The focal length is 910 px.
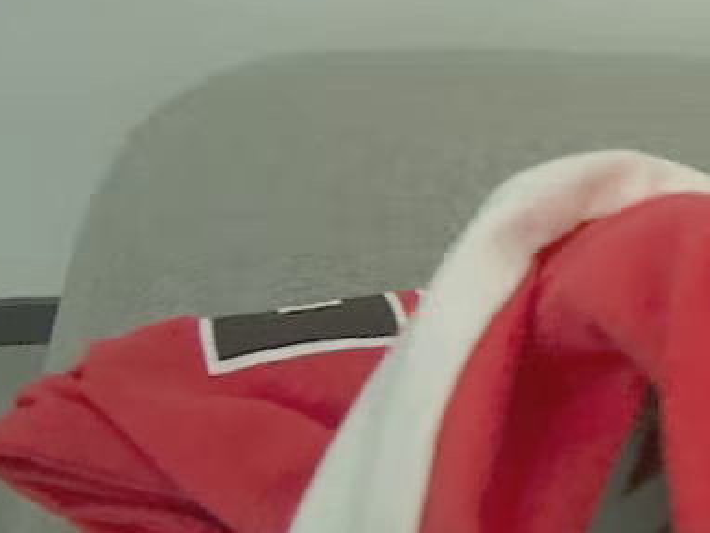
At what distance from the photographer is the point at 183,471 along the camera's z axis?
0.162 meters

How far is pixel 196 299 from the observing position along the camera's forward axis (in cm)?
29.0

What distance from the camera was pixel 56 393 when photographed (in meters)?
0.184

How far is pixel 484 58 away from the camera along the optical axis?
1.172ft

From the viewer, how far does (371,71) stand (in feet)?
1.164

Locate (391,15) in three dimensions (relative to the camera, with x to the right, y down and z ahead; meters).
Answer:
(0.021, -0.132, 0.513)

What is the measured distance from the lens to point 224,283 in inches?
11.41

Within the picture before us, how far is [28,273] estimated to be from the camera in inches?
27.67

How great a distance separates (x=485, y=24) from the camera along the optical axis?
51.0 centimetres

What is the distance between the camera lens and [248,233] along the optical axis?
0.302 m

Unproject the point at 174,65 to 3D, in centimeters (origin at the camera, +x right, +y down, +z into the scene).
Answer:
(-9.0, -10.7, 55.7)

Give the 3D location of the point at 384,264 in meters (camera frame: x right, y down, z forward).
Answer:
(0.009, 0.000, 0.280)
